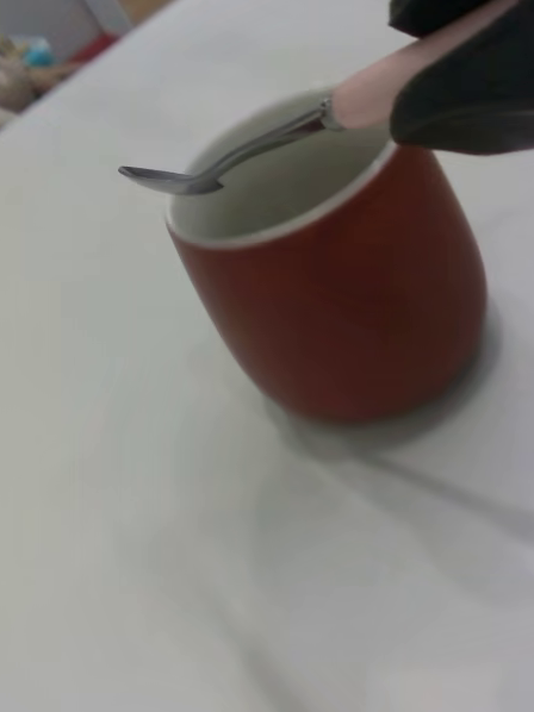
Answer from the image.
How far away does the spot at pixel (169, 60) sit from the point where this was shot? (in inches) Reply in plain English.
Maybe 23.9 inches.
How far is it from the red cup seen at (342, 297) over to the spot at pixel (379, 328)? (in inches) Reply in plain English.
Straight line: 0.6 inches.
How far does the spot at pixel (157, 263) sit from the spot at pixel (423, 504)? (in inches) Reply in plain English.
About 8.6 inches.
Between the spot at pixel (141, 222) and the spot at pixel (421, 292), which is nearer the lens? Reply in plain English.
The closer one is the spot at pixel (421, 292).
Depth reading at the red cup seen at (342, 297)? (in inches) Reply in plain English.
Looks like 7.9 inches.
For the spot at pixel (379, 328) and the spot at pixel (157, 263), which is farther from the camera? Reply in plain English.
the spot at pixel (157, 263)
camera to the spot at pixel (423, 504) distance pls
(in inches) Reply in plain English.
I'd say 8.8 inches.
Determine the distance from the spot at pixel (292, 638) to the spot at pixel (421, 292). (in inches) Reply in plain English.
4.2 inches or so.
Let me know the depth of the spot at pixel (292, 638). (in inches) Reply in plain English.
Depth: 8.3 inches.
